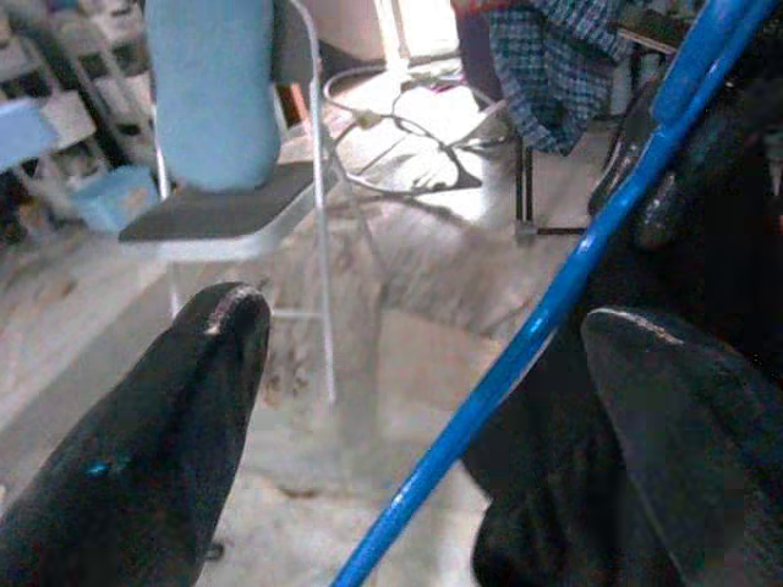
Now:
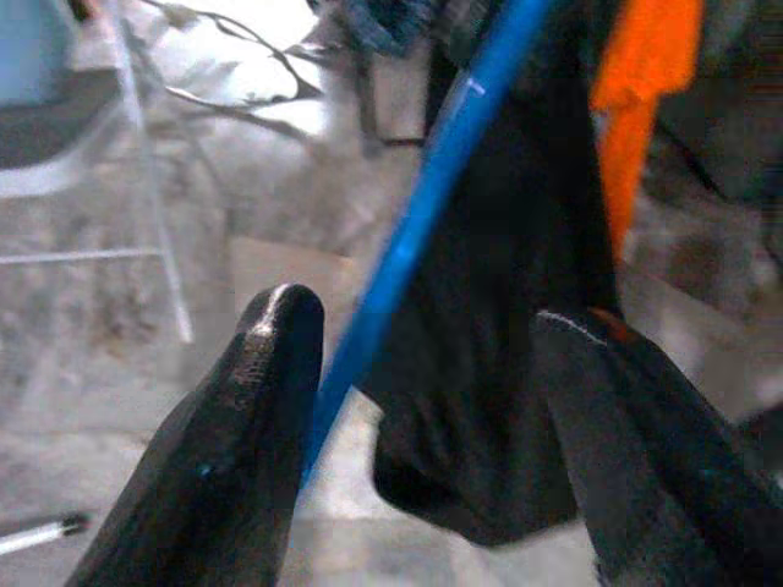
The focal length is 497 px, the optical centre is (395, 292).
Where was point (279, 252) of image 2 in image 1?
[425, 327]
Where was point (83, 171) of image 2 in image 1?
[271, 243]
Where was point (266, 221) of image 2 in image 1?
[416, 297]
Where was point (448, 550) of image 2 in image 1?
out of view
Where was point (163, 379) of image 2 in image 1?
[307, 432]
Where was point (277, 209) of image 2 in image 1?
[427, 287]
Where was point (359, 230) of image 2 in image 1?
[505, 314]
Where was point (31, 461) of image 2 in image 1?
hidden
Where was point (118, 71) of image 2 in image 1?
[311, 163]
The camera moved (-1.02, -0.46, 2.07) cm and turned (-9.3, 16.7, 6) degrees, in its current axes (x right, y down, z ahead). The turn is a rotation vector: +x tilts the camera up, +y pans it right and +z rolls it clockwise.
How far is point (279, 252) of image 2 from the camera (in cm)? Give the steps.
Match in image 1: (425, 327)
Lens distortion: small
Corrected for the turn = (425, 327) rotated by (9.3, -16.7, -6) degrees = (277, 250)
Parallax in x = 277 − 279 = -2 px, too small to triangulate
Depth ≈ 108.5 cm
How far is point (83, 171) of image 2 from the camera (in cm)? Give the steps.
Match in image 1: (271, 243)
Lens distortion: small
Corrected for the turn = (271, 243) rotated by (9.3, -16.7, -6) degrees = (83, 171)
Parallax in x = 83 − 83 = 0 px, too small to triangulate
Depth ≈ 72.5 cm
